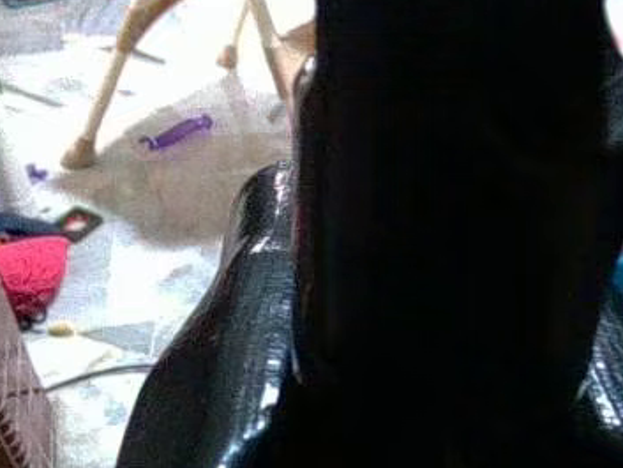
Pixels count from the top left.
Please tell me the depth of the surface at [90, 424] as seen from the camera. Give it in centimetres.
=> Maybe 102.6 cm.
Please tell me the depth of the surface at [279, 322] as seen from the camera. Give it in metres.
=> Somewhere near 0.065 m.
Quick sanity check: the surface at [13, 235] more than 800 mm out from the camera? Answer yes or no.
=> Yes.
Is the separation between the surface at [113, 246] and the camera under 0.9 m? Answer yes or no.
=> No.
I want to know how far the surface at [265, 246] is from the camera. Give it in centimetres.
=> Roughly 7.2 cm from the viewpoint.
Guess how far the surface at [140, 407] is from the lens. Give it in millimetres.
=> The camera is 63 mm from the surface at [140, 407].
